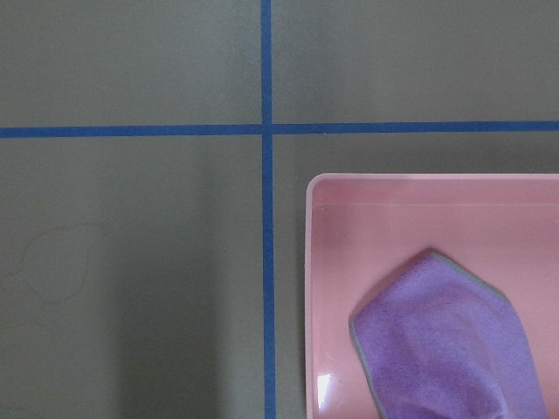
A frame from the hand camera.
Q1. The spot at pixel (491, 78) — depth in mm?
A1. 403mm

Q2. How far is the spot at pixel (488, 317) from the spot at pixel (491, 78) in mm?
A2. 233mm

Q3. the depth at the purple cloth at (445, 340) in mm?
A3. 353mm

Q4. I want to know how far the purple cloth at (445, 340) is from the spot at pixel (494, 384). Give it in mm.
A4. 50mm

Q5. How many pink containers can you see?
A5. There is one pink container.

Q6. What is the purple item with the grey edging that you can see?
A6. A cloth

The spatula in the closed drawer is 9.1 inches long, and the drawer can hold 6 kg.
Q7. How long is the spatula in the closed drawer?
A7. 9.1 inches

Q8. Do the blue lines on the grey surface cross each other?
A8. Yes, the blue lines cross each other.

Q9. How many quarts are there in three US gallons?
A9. 12 quarts

